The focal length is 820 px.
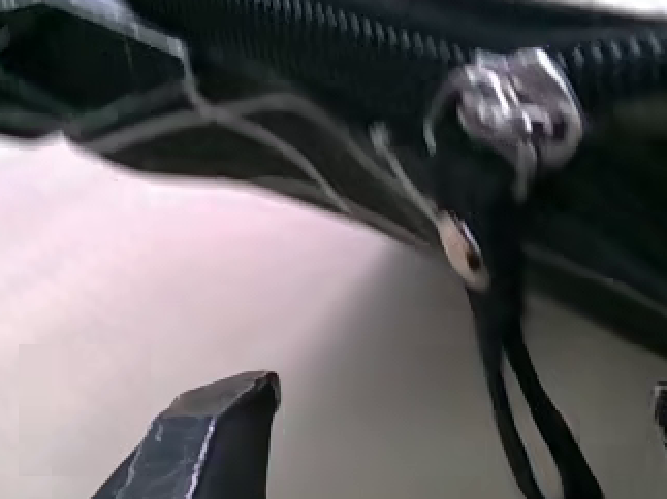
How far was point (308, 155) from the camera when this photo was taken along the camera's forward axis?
11.0 cm

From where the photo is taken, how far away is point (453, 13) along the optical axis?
0.273 feet

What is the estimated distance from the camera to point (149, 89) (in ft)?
0.337

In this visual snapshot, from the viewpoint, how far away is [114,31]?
0.099 metres

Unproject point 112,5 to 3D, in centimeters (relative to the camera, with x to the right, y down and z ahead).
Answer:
(-2.5, -2.8, 9.9)

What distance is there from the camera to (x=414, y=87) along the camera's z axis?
8.2 centimetres

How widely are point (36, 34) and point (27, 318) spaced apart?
4.19 inches

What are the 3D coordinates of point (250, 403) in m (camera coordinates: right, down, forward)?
(-0.009, 0.017, 0.089)

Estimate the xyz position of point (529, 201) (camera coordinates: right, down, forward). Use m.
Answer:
(0.019, -0.005, 0.076)

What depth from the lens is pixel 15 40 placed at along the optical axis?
10.5cm

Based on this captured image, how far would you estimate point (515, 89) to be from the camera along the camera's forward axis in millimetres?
72

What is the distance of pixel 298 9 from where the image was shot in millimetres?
91

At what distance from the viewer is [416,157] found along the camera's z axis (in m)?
0.083

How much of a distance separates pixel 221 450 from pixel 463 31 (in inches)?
1.82
